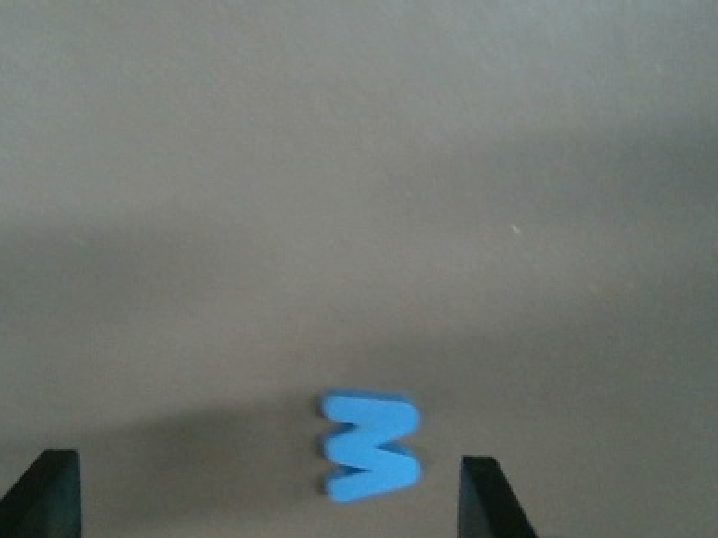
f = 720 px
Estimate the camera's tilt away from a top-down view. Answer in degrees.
15 deg

